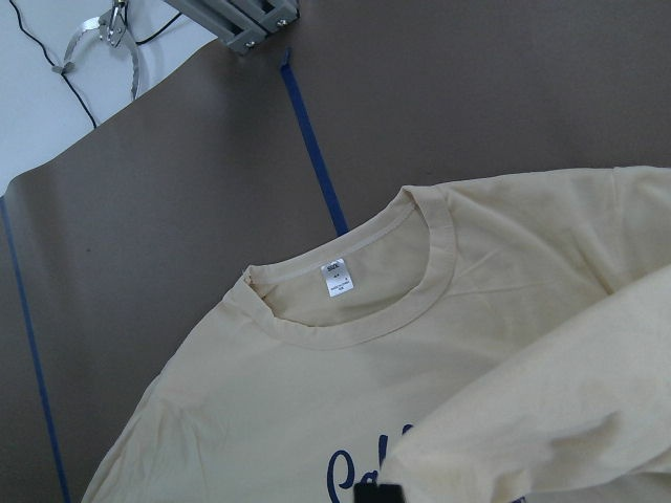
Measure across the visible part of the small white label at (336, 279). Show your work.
Physical span ≈ 2.6 cm
Opposite edges: (330, 262), (342, 292)
Span in pixels = sqrt((342 - 330)^2 + (292 - 262)^2) = 32 px
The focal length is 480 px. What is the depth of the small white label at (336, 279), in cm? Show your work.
Distance = focal length * physical span / span in pixels = 480 * 2.6 / 32 = 39.0 cm
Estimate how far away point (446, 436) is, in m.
0.22
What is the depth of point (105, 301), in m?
0.49
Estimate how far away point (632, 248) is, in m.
0.29
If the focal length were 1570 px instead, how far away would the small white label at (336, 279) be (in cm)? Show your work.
Distance = focal length * physical span / span in pixels = 1570 * 2.6 / 32 = 127.6 cm
